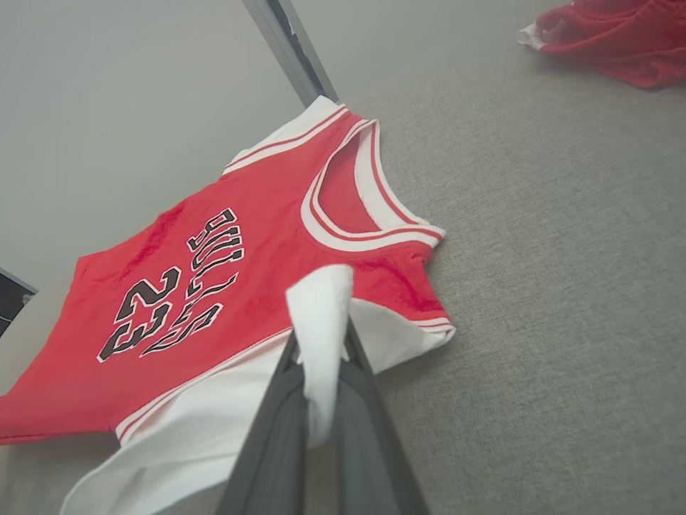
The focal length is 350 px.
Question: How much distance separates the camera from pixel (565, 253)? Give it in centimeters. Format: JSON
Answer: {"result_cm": 17.2}

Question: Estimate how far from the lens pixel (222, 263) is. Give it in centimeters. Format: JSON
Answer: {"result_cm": 28.5}

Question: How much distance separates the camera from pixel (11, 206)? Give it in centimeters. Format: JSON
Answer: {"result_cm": 80.5}

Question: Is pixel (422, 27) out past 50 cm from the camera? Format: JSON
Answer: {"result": true}

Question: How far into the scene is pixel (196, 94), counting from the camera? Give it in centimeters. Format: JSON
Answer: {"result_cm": 70.6}

